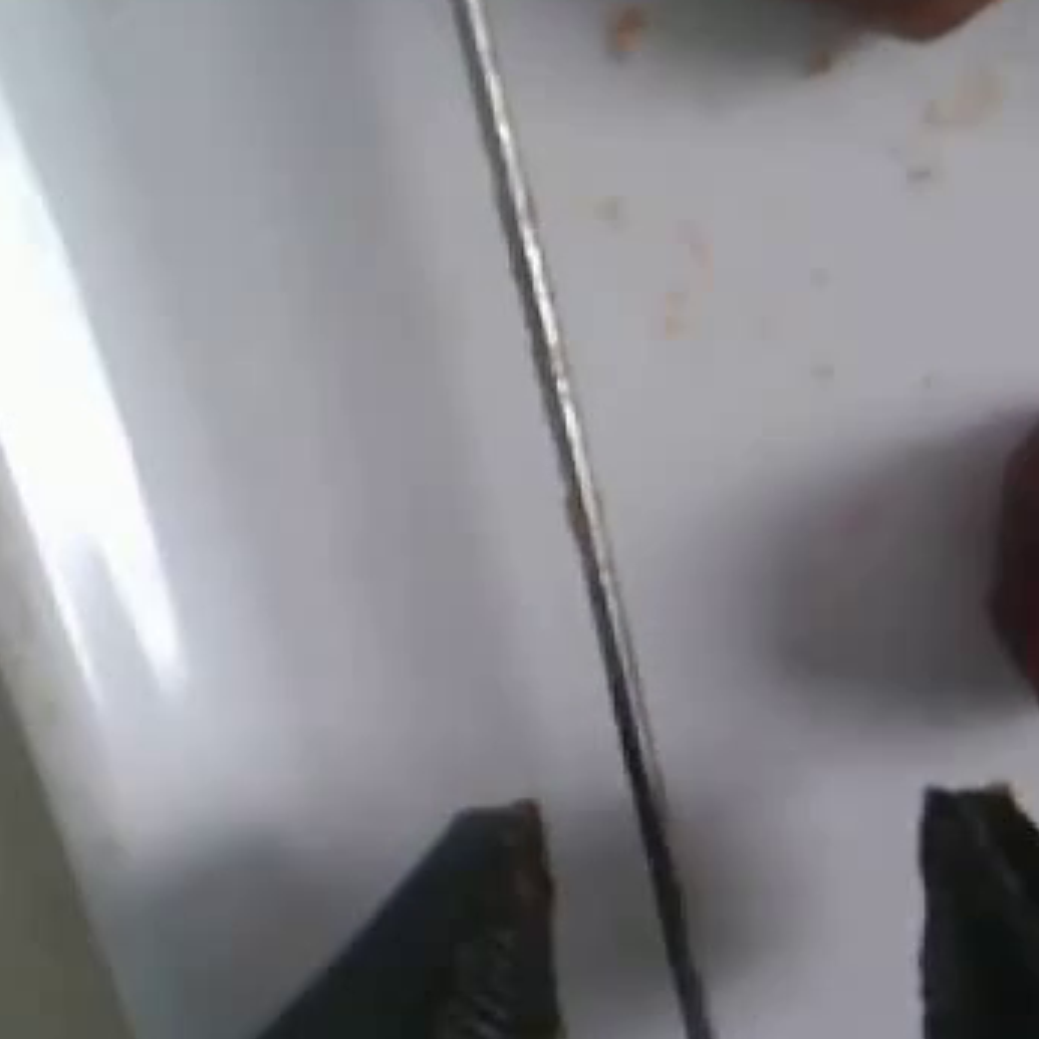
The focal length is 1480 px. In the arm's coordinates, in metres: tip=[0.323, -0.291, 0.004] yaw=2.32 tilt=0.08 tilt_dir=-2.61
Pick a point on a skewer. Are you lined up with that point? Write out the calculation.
Skewer: pixel (576, 507)
Going straight down, the gripper lands at: (721, 812)
Gap right in the image ≈ -0.012 m
Gap up in the image ≈ 0.028 m
Image right, in the arm's axes = (cos(yaw), sin(yaw)) = (cos(2.32), sin(2.32)) = (-0.681, 0.732)
Image up, in the arm's axes = (-sin(yaw), cos(yaw)) = (-0.732, -0.681)
Move = gap right · image right + gap up · image up = -0.012 · (-0.681, 0.732) + 0.028 · (-0.732, -0.681) = (-0.012, -0.028) m
Target = tip + move = (0.323, -0.291) + (-0.012, -0.028) = (0.311, -0.319) m
Distance to move = √((-0.012)² + (-0.028)²) = 0.030 m
Lined up (within 0.02 m)? 0.030 ≥ 0.02, so no
